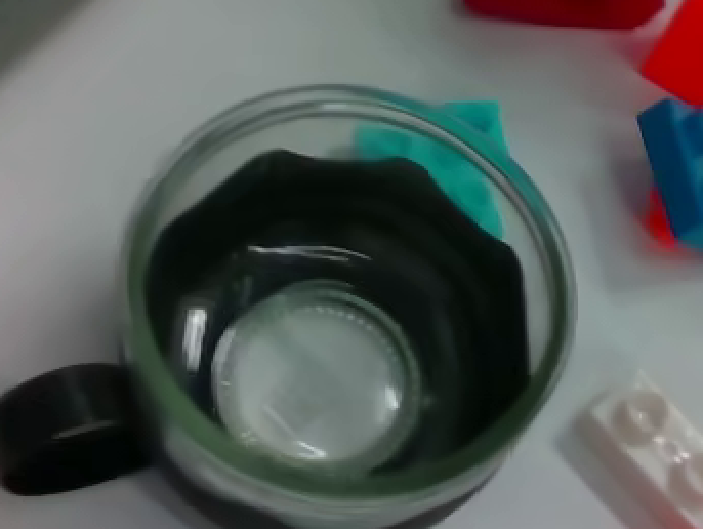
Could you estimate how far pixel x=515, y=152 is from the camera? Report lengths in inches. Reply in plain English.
The camera is 10.9 inches from pixel x=515, y=152.
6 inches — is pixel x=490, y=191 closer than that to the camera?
no
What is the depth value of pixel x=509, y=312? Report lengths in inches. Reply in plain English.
It's 9.2 inches away.
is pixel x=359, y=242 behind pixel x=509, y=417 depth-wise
yes
